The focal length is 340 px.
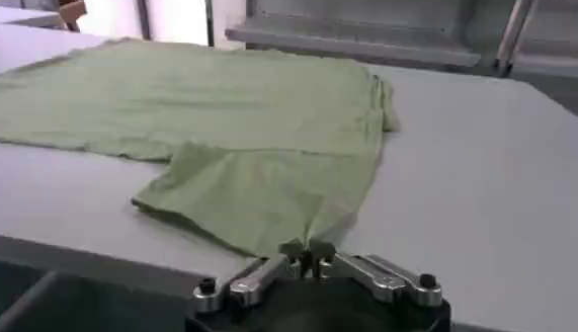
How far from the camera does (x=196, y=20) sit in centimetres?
183.3

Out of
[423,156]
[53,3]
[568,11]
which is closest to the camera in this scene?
[423,156]

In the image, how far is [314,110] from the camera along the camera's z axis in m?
0.454

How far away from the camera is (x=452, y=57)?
1.148 m

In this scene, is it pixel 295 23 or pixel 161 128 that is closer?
pixel 161 128

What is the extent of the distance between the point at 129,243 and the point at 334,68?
1.692 feet

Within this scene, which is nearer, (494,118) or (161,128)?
(161,128)

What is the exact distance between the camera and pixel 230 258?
0.222 m

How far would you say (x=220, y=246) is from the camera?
0.231 meters

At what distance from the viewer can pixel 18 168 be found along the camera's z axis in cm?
30.4

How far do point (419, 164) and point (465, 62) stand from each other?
0.995 metres

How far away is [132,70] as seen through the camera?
57.0cm

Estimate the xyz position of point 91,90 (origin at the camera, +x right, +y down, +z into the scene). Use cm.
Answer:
(-27.7, -10.6, 48.0)

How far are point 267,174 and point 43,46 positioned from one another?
0.643 metres

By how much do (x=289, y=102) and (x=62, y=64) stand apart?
0.406 m

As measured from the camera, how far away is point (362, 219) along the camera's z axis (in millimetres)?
265

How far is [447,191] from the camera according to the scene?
30.4 cm

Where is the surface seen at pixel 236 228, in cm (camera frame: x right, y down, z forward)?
(-3.8, 4.6, 24.5)

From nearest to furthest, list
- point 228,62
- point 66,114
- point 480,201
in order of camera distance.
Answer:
point 480,201
point 66,114
point 228,62

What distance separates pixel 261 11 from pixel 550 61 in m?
1.150

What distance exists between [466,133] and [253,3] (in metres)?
1.359

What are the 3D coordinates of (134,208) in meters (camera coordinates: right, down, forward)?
(-0.121, 0.033, 0.264)

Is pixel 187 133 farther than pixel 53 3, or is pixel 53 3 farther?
pixel 53 3
